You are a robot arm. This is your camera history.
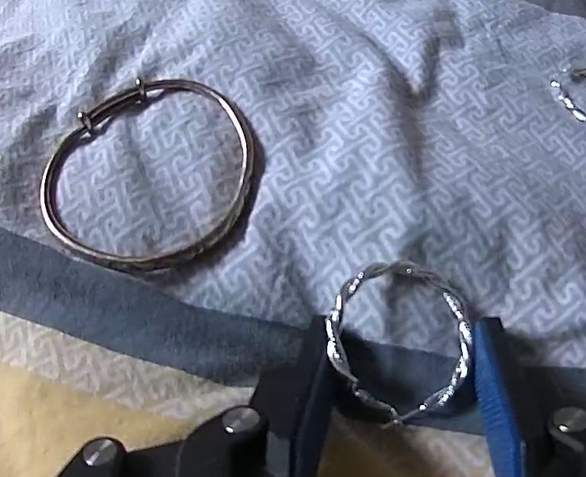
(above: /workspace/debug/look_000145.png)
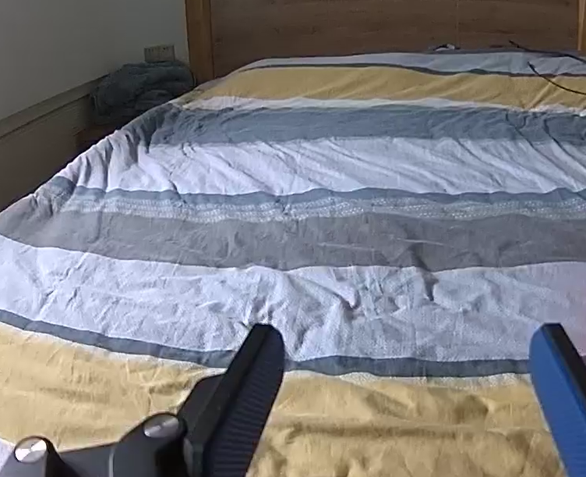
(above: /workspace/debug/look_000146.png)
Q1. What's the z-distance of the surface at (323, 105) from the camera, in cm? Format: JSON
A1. {"answer_cm": 149}

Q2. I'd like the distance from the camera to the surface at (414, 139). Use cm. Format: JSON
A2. {"answer_cm": 114}

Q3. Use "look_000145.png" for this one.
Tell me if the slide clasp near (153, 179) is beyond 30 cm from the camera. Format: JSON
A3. {"answer": false}

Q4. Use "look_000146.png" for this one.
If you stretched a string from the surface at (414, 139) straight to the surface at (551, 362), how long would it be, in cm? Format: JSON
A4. {"answer_cm": 111}

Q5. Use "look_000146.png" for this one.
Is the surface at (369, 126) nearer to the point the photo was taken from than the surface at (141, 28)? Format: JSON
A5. {"answer": true}

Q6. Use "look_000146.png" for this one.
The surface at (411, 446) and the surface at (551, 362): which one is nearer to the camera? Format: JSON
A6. {"answer": "surface at (551, 362)"}

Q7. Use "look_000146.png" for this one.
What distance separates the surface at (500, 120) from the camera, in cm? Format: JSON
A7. {"answer_cm": 125}

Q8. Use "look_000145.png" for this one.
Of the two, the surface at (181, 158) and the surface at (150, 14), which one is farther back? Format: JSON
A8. {"answer": "surface at (150, 14)"}

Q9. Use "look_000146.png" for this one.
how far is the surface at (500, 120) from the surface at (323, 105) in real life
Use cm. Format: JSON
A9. {"answer_cm": 56}

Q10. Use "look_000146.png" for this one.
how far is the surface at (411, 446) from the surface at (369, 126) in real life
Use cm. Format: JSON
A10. {"answer_cm": 100}

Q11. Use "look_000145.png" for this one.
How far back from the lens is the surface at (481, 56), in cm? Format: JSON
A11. {"answer_cm": 17}

